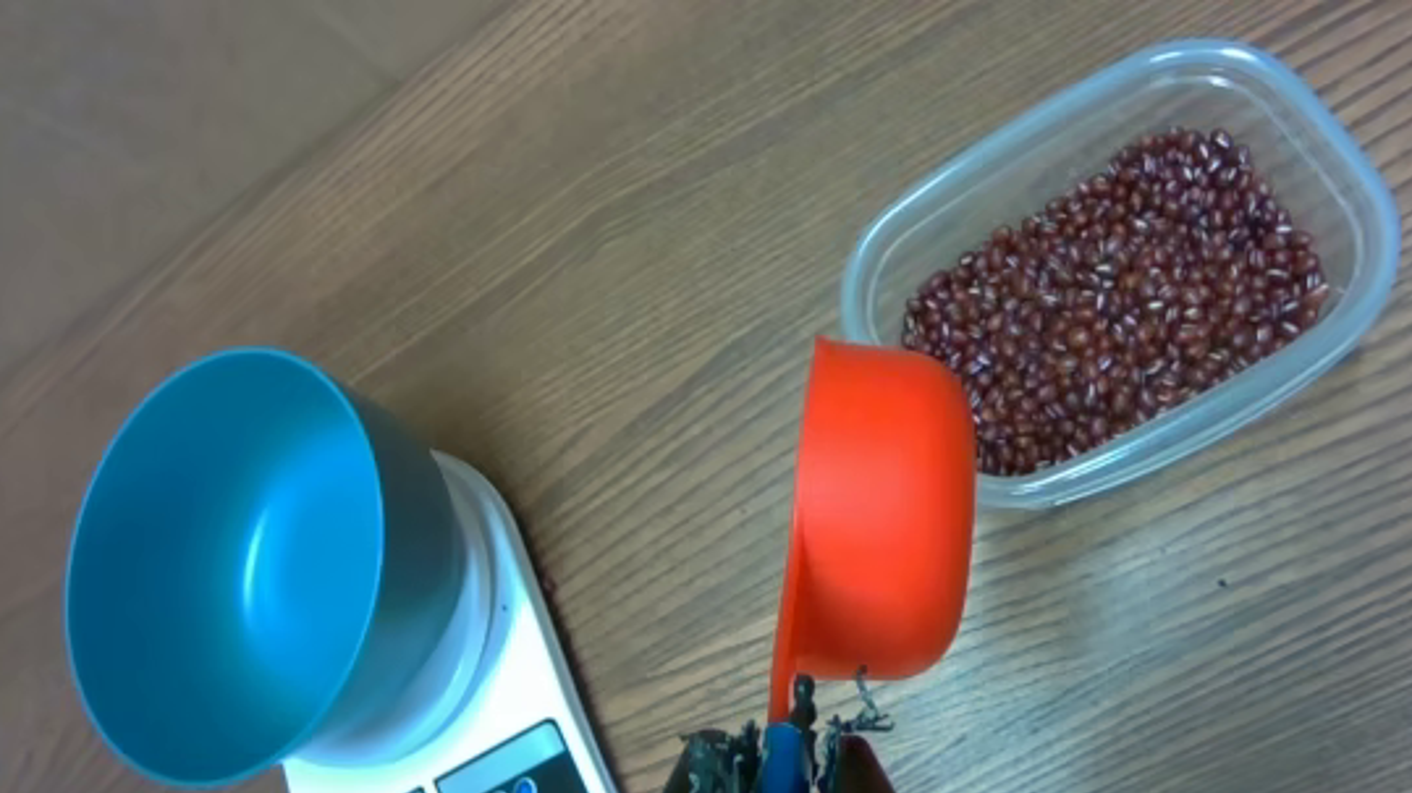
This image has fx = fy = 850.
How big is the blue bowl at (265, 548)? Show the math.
True size ≈ 16.8 cm
Edge pixels: (123, 758), (371, 404)
Apparent size = sqrt((371 - 123)^2 + (758 - 404)^2) = 432 px
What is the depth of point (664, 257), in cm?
40.5
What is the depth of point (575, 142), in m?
0.436
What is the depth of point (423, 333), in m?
0.446
